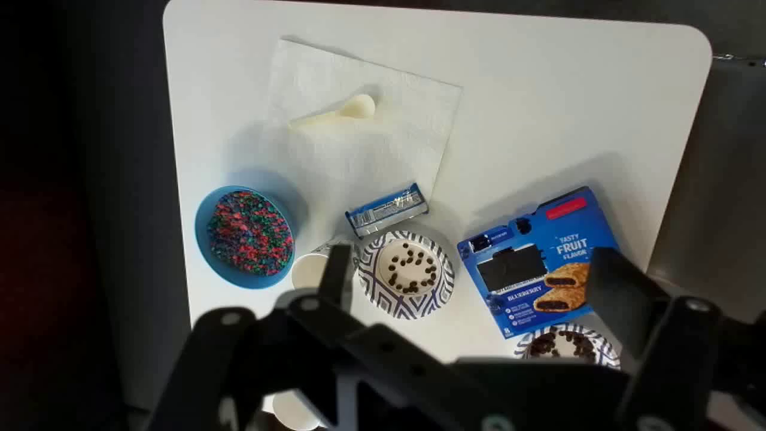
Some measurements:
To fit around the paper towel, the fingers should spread 0.28 metres.
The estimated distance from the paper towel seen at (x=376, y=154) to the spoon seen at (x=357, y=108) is 0.07 metres.
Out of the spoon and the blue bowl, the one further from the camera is the blue bowl.
